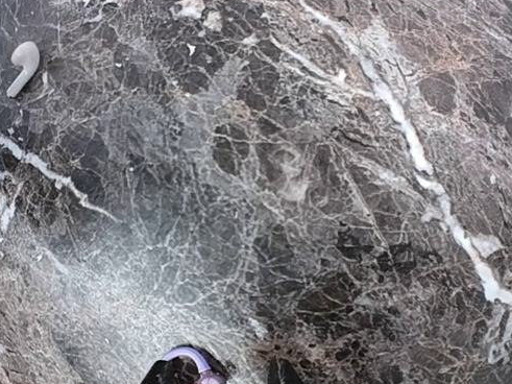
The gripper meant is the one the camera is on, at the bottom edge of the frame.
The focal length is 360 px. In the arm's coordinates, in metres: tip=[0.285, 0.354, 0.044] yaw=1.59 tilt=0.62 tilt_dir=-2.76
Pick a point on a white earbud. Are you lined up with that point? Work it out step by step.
White earbud: pixel (26, 53)
Spot straight below the gripper: (242, 346)
Offset right in the image: about -0.107 m
Offset up in the image: about 0.132 m
Image right, in the arm's axes = (cos(yaw), sin(yaw)) = (cos(1.59), sin(1.59)) = (-0.019, 1.000)
Image up, in the arm's axes = (-sin(yaw), cos(yaw)) = (-1.000, -0.019)
Move = offset right * image right + offset up * image up = -0.107 * (-0.019, 1.000) + 0.132 * (-1.000, -0.019) = (-0.130, -0.110) m
Target = tip + move = (0.285, 0.354) + (-0.130, -0.110) = (0.155, 0.244) m
Length of the move = sqrt((-0.130)^2 + (-0.110)^2) = 0.170 m
Lined up (within 0.02 m)? 0.170 >= 0.02, so no
